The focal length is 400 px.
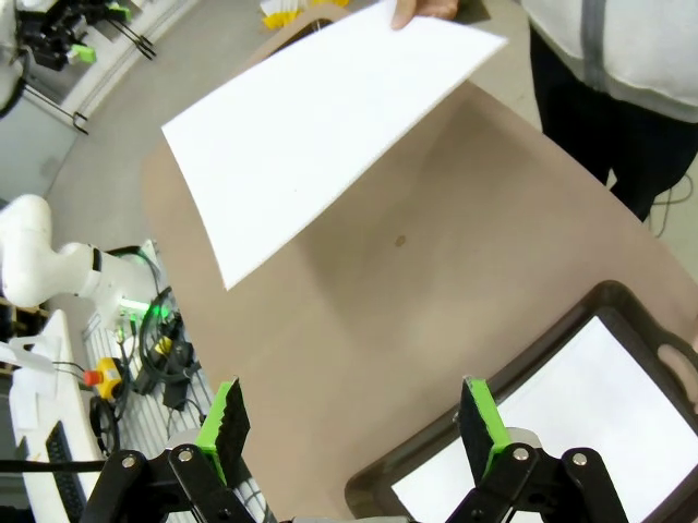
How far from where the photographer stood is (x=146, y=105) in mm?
2778

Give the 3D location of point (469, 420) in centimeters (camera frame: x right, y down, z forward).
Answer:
(3.8, 4.8, 11.9)

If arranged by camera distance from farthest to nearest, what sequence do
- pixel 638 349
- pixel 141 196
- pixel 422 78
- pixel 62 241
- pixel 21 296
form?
pixel 62 241
pixel 141 196
pixel 21 296
pixel 638 349
pixel 422 78

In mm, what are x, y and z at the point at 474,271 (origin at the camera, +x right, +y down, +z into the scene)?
(143, -1, 446)

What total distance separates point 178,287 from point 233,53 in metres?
2.454

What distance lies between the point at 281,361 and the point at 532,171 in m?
0.412

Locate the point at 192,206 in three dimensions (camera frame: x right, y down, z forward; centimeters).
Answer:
(-30.1, -12.5, 69.0)

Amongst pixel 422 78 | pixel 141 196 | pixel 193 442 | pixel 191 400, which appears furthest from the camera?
pixel 141 196

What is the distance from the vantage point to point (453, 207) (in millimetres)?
480

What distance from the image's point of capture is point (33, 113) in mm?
2864

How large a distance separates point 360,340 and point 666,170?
1.948ft

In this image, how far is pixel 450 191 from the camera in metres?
0.487

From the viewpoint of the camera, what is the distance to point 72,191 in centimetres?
300.3

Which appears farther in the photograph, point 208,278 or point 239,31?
point 239,31

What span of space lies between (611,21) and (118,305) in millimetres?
1019

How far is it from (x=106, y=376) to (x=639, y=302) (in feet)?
3.381

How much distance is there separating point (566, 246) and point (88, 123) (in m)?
4.557

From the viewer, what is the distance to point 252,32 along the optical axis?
7.974 ft

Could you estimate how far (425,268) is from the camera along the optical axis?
472mm

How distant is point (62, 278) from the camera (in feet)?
2.112

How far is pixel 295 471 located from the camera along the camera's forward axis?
1.526 feet

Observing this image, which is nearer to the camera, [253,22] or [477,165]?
[477,165]

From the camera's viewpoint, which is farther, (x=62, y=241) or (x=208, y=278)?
(x=62, y=241)
